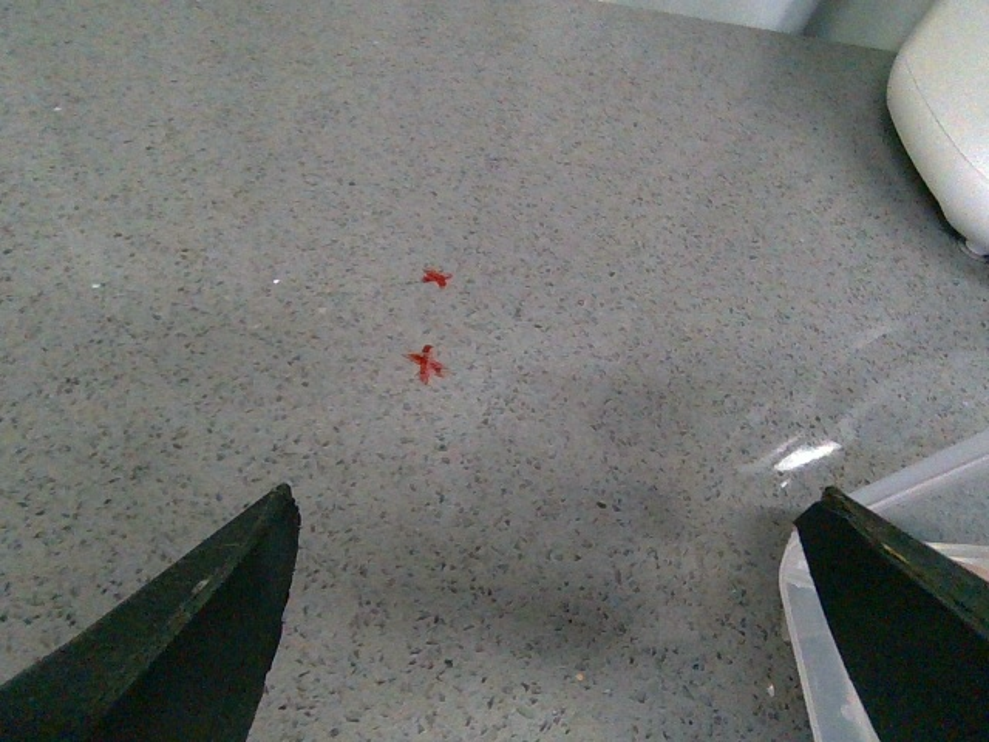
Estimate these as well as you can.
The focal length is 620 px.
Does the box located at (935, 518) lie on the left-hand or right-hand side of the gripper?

right

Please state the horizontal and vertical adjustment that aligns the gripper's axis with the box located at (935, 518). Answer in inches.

right 6.6 / down 3.9

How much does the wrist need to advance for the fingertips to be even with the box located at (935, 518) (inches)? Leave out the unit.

4.1

